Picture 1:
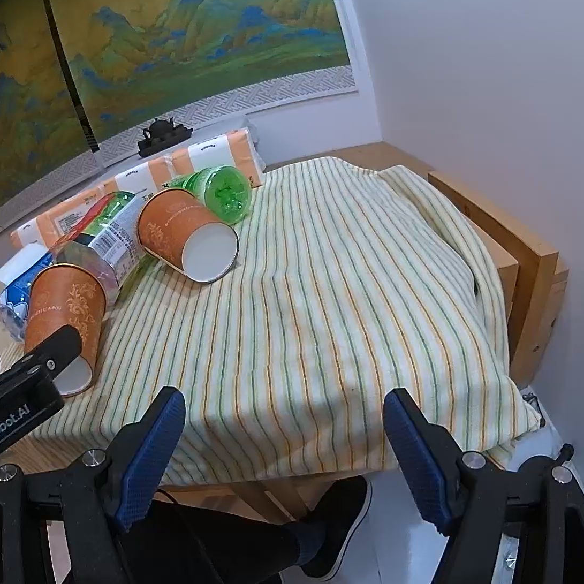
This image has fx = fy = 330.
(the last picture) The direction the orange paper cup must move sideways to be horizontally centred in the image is right.
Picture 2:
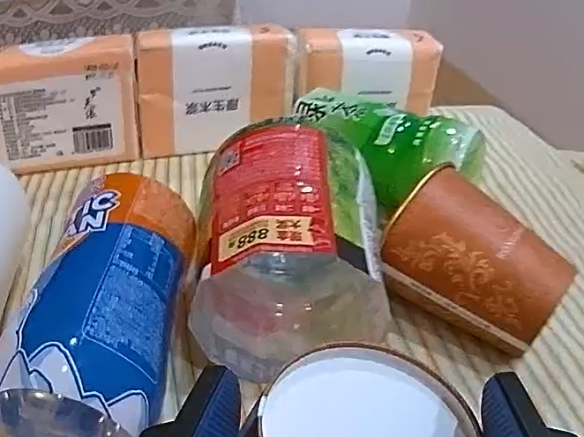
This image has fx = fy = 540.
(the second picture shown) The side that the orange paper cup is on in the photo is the right.
